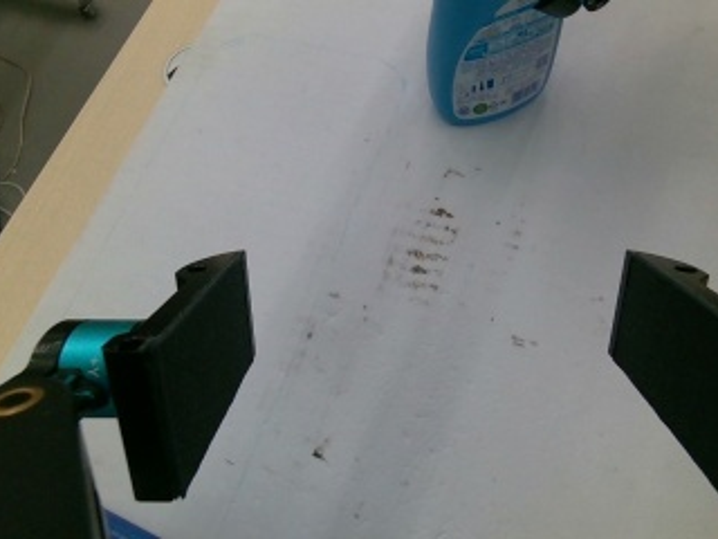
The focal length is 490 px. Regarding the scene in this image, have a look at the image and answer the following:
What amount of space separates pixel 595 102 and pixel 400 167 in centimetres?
15.5

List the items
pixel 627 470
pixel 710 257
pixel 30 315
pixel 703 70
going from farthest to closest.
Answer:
pixel 30 315
pixel 703 70
pixel 710 257
pixel 627 470

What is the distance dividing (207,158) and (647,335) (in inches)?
14.49

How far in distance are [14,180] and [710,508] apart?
151.7 cm

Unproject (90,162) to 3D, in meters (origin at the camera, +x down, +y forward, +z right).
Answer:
(-0.094, 0.444, -0.235)

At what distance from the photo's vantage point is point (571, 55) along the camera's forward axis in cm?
37.1

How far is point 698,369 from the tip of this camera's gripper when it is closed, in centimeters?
5.4

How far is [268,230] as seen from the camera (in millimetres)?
367

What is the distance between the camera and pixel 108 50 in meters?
1.372

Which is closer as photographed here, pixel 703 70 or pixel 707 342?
pixel 707 342

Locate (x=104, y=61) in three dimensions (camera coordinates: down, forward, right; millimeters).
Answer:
(-564, 1361, -688)

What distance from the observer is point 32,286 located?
0.409 m

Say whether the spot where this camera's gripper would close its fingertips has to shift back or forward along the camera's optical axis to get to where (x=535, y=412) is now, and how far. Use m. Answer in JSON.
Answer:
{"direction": "forward", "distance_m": 0.179}

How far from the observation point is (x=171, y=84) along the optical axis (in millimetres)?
432

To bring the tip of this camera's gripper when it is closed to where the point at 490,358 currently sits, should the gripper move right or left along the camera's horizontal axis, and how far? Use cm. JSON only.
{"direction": "right", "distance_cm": 6.7}

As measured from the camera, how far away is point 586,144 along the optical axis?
0.343 metres

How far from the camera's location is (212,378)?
8.7cm

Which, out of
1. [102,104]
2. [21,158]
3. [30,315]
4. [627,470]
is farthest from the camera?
[21,158]

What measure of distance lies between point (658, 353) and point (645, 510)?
0.778ft

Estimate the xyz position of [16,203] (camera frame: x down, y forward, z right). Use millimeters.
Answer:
(-164, 1257, -845)

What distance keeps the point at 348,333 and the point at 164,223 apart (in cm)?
17.2

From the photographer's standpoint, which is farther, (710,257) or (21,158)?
(21,158)

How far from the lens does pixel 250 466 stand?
1.025 ft

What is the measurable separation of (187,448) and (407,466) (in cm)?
24.2

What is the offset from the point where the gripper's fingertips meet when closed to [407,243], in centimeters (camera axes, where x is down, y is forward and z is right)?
(-2.6, 23.0, 1.7)

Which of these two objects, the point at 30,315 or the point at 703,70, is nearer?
the point at 703,70

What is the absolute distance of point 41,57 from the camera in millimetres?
1404
